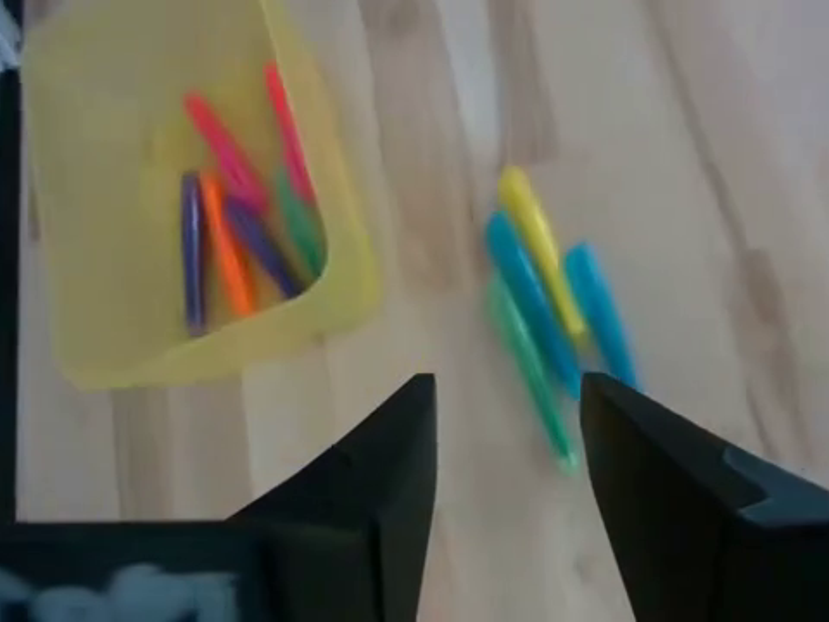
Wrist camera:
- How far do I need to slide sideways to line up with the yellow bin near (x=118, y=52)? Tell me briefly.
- Maybe 18.9 cm to the left.
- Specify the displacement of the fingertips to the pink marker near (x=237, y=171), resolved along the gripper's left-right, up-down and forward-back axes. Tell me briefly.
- It needs 13.2 cm to the left, 1.8 cm up and 20.5 cm forward.
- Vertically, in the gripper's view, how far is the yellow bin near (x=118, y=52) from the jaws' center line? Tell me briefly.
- Moving 7.7 cm up aligns it.
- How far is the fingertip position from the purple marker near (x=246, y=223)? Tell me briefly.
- About 22.1 cm from the purple marker near (x=246, y=223).
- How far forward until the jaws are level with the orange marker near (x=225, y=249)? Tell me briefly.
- Approx. 17.9 cm.
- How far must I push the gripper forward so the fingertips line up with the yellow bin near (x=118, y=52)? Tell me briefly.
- 21.5 cm or so.
